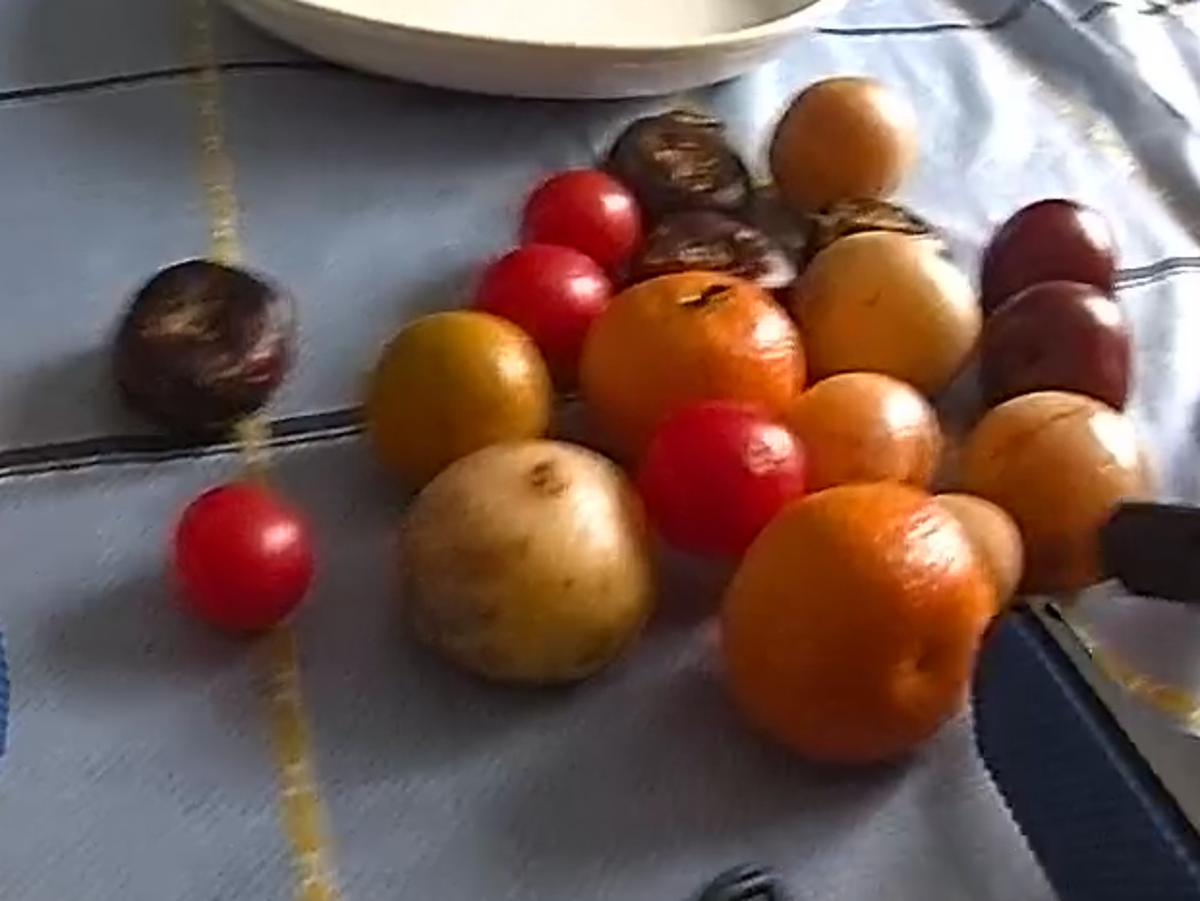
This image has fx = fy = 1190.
Does the big orange at (853,611) need moving right or left to be centred horizontally in the frame? -> left
With an aperture of 55 mm, is the gripper too narrow for the tomato at (240,550)? Answer yes or no. -> no
Which way along the image's horizontal axis does the big orange at (853,611) need to go to meet the tomato at (240,550)? Reply with left or right. -> left
